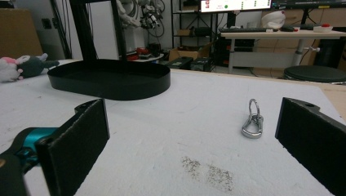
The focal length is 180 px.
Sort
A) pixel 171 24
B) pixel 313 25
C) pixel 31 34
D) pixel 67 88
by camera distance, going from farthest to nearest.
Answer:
pixel 171 24 > pixel 31 34 > pixel 313 25 > pixel 67 88

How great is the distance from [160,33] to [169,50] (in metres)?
0.531

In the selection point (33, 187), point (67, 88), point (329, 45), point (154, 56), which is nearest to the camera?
point (33, 187)

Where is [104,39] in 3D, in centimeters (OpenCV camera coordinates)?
(-92.1, -80.9, 239.8)

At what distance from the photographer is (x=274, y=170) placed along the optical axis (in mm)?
167

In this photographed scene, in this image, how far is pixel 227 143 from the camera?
204 mm

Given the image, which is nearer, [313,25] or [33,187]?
[33,187]

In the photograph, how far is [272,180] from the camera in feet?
0.517

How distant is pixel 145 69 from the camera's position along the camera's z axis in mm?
445

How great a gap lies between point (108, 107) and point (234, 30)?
1419 mm

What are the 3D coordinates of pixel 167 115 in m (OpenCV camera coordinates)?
(-0.007, 0.026, 0.267)

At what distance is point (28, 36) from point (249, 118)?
2135 millimetres

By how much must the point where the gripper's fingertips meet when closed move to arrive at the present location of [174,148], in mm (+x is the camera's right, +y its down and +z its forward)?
(-6, 49, 88)

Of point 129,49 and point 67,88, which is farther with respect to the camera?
point 129,49

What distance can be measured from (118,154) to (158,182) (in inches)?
2.42

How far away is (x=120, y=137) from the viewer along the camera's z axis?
0.728ft

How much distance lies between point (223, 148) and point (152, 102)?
152mm

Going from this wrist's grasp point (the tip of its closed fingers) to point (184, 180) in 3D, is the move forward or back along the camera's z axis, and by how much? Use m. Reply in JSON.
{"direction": "forward", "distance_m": 0.048}

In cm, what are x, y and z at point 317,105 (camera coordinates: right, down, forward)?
(23.3, 1.1, 28.3)

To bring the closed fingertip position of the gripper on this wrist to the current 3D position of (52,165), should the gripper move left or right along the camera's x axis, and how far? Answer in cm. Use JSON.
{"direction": "left", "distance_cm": 4.5}

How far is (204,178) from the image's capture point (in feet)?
0.532

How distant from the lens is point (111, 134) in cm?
22.8

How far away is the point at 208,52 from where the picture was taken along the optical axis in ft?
8.987

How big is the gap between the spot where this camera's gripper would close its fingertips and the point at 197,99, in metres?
0.203

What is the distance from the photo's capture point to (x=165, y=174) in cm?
16.8

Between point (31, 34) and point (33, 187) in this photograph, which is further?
point (31, 34)

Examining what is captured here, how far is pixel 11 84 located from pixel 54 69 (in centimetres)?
10.5
